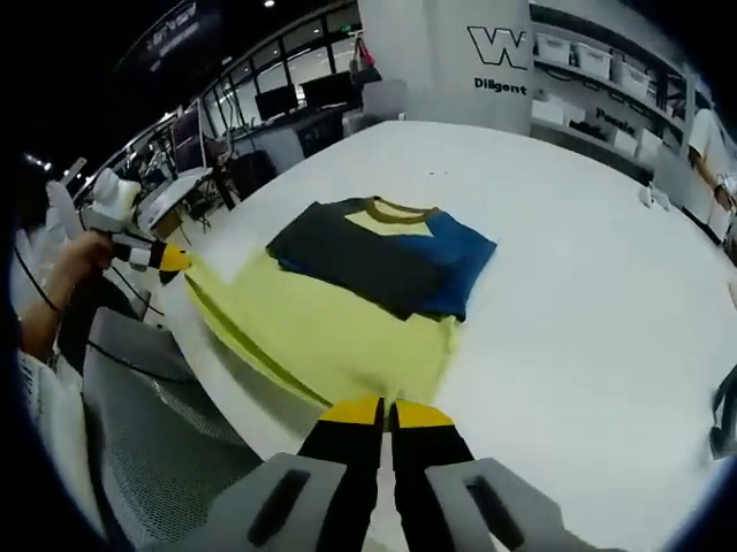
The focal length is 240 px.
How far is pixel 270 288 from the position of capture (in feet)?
0.868

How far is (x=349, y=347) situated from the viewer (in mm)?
210

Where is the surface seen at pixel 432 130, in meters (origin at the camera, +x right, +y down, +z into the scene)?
(0.135, -0.417, 0.537)

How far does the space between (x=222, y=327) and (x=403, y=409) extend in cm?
20.3

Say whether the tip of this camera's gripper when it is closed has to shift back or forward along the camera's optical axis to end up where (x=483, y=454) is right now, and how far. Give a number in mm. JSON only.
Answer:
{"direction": "forward", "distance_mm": 25}

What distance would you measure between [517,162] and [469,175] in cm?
14.1

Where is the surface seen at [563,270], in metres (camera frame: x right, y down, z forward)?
(0.225, -0.021, 0.238)

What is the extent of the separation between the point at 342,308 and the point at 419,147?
1.389 feet

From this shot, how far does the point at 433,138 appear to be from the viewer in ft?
1.633

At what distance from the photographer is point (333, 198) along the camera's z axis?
391 mm

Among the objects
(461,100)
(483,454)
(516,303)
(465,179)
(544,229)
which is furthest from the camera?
(461,100)

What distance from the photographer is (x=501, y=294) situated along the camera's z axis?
0.237 metres

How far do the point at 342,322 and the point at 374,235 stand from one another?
5.03 inches

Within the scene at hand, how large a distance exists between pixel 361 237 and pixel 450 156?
29.2cm

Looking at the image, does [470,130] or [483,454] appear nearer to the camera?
[483,454]

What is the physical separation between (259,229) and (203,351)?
0.229 metres

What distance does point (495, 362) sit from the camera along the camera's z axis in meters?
0.198

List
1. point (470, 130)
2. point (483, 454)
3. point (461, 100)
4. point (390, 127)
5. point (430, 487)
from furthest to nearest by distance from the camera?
point (461, 100)
point (390, 127)
point (470, 130)
point (483, 454)
point (430, 487)

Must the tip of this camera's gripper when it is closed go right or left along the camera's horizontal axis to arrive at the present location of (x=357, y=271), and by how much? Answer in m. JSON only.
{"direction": "left", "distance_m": 0.037}

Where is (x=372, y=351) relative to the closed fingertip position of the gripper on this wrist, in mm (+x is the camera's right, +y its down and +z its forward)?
(-19, 1, 81)

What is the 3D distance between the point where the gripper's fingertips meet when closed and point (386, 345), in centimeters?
8.5

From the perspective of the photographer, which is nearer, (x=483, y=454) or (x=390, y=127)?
(x=483, y=454)

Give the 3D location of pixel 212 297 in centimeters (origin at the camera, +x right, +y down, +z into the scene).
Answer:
(-19.0, 1.1, 22.6)

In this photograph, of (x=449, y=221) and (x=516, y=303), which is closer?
(x=516, y=303)

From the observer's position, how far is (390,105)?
2.635 feet

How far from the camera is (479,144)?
18.14 inches

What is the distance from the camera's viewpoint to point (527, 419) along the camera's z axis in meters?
0.161
